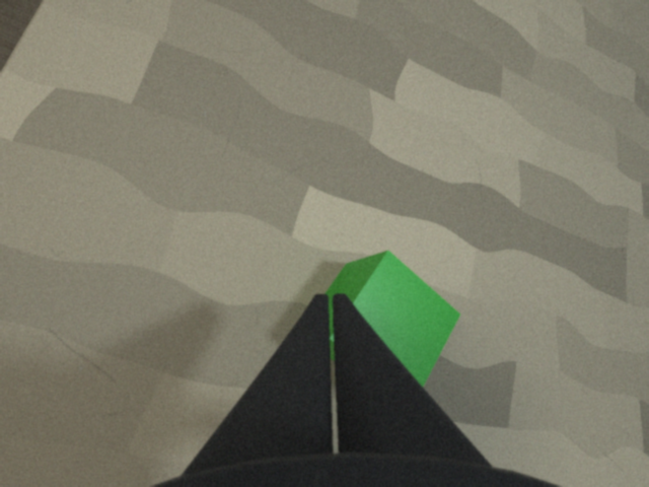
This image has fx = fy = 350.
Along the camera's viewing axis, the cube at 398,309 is 0.154 meters out.
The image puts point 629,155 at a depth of 0.317 meters.
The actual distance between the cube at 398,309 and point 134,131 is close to 0.153 meters.
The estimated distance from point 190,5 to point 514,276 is 0.262 meters.
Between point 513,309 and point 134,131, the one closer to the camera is point 134,131.
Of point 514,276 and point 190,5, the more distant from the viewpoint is point 514,276.
